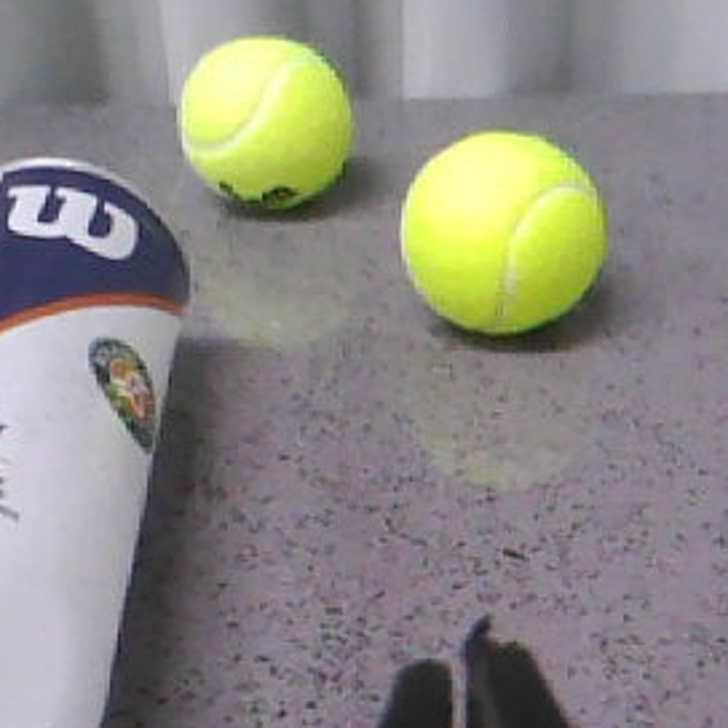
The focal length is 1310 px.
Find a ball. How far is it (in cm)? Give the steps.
Position in the image: (501, 223)
Opposite edges: (402, 232), (603, 232)
Size in pixels = 603 - 402 = 201 px
Physical size ≈ 6.5 cm
Depth = focal length · physical size / size in pixels = 1310 · 6.5 / 201 = 42.4 cm
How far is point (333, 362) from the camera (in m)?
0.433
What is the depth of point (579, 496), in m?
0.369
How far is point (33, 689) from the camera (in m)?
0.236
